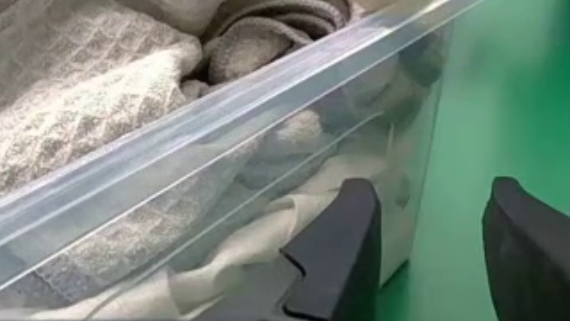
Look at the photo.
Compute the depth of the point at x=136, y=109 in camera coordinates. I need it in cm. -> Approximately 16.2 centimeters.
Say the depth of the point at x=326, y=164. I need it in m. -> Depth: 0.208 meters.
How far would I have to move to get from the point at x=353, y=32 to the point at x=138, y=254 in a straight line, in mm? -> It's about 86 millimeters.
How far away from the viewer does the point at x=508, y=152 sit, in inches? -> It's roughly 15.0 inches from the lens.
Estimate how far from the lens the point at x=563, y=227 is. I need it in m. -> The point at x=563, y=227 sits about 0.079 meters away.
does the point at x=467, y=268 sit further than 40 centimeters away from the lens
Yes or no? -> no
